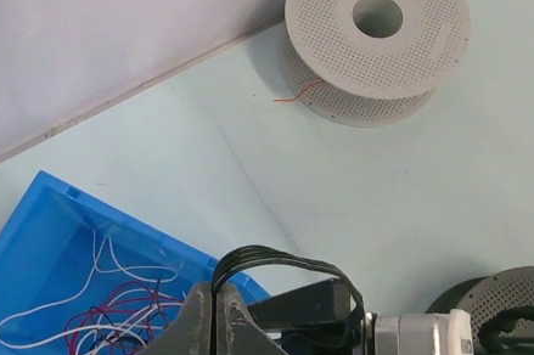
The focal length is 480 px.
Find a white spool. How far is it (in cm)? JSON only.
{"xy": [377, 34], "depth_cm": 53.0}
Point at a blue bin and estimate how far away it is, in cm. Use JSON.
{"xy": [39, 261], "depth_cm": 46.0}
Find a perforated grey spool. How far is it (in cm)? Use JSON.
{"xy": [336, 105], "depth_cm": 54.7}
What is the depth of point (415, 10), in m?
0.508
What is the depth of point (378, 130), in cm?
54.4
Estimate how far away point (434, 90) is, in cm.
55.8
